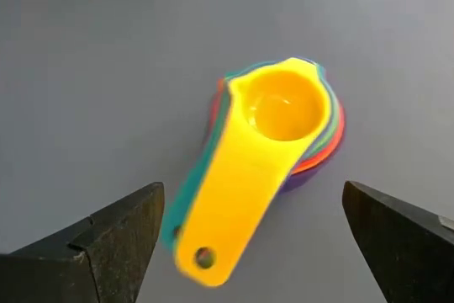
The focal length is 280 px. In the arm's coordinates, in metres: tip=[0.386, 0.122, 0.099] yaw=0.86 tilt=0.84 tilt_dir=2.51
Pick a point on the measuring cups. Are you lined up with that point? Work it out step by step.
Measuring cups: pixel (261, 160)
Where the gripper would land if lowered vertically: (261, 214)
Error right in the image ≈ 0.001 m
Error up in the image ≈ 0.026 m
Image right, in the arm's axes = (cos(yaw), sin(yaw)) = (cos(0.86), sin(0.86)) = (0.652, 0.758)
Image up, in the arm's axes = (-sin(yaw), cos(yaw)) = (-0.758, 0.652)
Move = error right × image right + error up × image up = 0.001 × (0.652, 0.758) + 0.026 × (-0.758, 0.652) = (-0.019, 0.018) m
New position = tip + move = (0.386, 0.122) + (-0.019, 0.018) = (0.367, 0.140) m
Length of the move = √((-0.019)² + 0.018²) = 0.026 m
Lined up (within 0.02 m)? 0.026 ≥ 0.02, so no
